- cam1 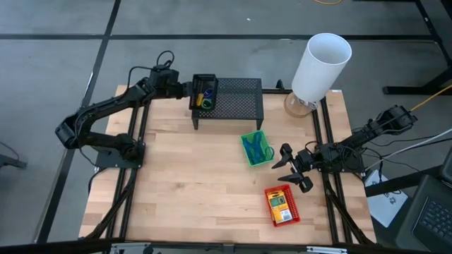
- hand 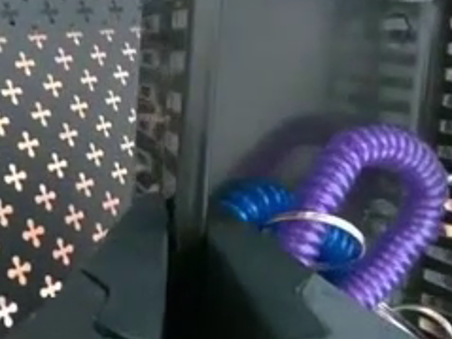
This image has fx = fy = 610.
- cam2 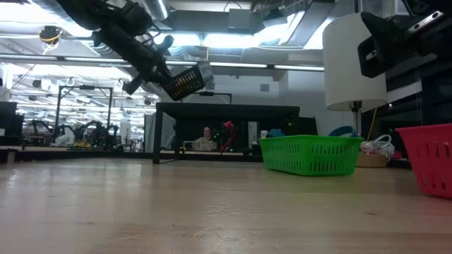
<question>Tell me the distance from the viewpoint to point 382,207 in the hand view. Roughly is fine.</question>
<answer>18 cm</answer>
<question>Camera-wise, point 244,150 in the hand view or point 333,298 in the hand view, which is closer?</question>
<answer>Point 333,298 in the hand view</answer>
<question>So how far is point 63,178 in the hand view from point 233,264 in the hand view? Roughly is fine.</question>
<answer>14 cm</answer>
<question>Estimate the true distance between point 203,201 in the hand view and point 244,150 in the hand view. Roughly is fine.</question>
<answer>7 cm</answer>
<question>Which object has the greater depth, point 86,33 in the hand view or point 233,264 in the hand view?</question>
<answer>Point 86,33 in the hand view</answer>
